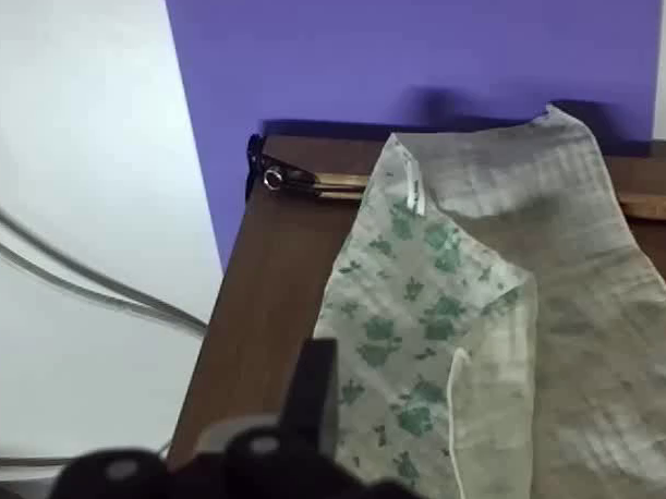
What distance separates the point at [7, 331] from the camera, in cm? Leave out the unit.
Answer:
55.4
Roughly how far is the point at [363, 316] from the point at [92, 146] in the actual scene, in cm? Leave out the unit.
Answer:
21.7
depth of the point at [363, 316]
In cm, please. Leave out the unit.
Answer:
35.4
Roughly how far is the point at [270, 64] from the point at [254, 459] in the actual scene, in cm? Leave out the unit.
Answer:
35.3
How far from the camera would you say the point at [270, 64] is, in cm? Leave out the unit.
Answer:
43.9
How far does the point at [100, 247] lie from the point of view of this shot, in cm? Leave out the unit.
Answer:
51.2
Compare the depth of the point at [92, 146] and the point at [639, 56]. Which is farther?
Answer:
point at [92, 146]
